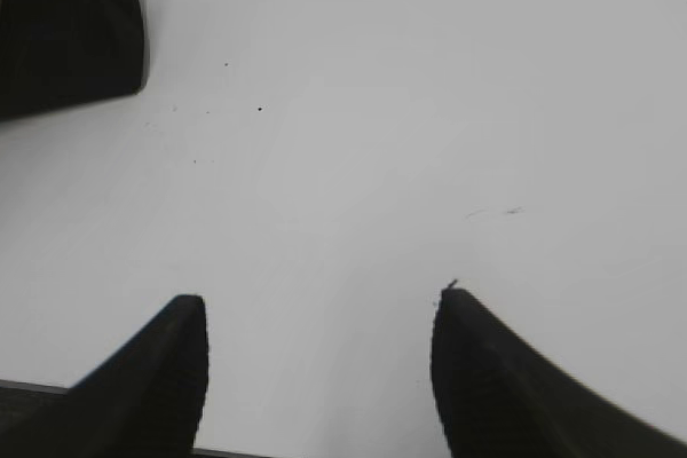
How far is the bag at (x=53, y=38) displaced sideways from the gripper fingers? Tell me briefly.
For the bag at (x=53, y=38): 199 mm left.
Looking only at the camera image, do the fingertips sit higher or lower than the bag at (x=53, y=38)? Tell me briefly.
The fingertips are lower in the camera image.
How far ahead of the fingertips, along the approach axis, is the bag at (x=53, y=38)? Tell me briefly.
Roughly 360 mm ahead of the tips.
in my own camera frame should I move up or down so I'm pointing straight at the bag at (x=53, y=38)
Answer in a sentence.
Move up in the image.
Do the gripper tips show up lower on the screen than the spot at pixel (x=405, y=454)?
No.
